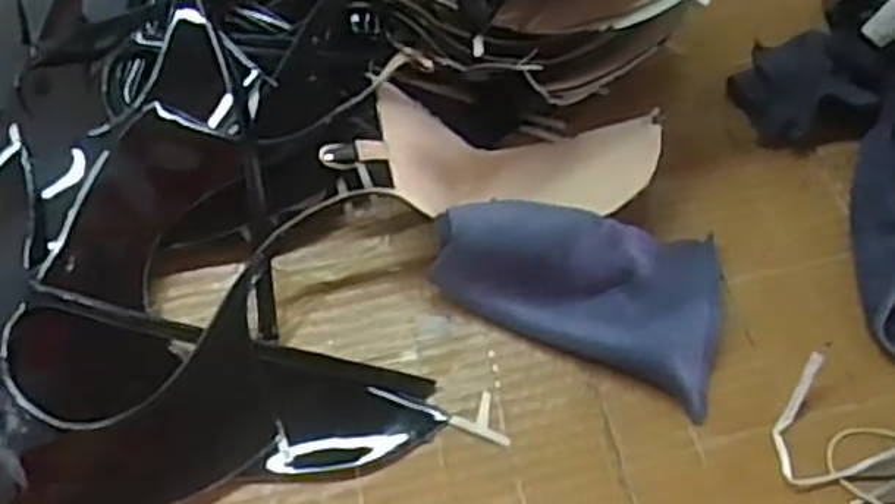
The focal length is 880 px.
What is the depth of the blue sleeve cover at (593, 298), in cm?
43.0
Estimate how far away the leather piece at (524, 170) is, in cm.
45.5
